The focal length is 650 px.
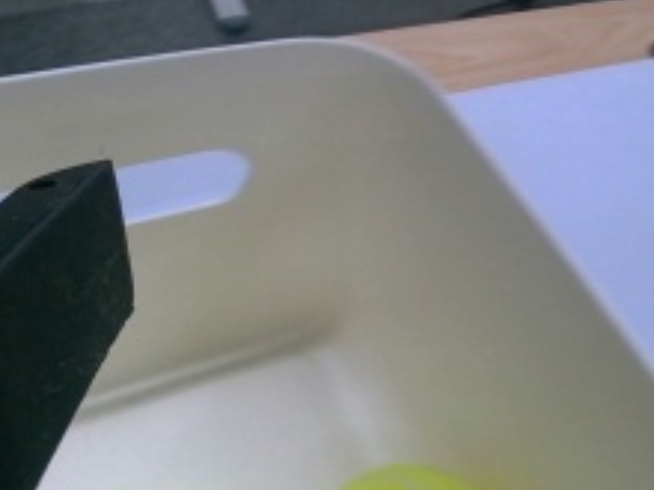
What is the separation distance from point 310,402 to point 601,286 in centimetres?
16.4

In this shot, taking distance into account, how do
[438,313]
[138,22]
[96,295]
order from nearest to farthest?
[96,295] < [438,313] < [138,22]

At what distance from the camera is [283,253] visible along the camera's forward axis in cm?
25.5

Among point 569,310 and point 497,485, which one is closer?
point 569,310

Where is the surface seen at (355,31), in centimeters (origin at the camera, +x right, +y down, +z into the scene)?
(7.3, -53.2, 160.4)

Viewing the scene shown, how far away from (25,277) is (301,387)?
212 millimetres

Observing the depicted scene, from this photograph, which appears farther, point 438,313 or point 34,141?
point 438,313

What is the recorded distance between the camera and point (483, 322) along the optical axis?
0.188 m

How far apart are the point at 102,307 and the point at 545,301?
11.0 cm

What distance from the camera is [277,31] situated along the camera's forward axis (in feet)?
5.154

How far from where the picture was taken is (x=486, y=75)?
0.465 metres

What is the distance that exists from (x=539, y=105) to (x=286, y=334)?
0.237 meters

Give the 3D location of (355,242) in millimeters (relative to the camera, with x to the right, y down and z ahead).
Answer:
(11, -1, 246)

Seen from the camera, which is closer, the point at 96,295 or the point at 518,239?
the point at 96,295

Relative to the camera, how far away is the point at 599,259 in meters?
0.335

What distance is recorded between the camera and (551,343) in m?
0.161

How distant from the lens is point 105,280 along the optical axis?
0.298ft

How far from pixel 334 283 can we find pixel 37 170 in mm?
122

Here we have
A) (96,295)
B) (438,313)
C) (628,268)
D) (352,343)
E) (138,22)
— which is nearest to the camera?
(96,295)

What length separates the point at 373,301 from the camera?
10.04 inches

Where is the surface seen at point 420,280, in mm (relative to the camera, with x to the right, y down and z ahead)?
(32, 12, 215)

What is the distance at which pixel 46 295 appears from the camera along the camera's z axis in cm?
7.7
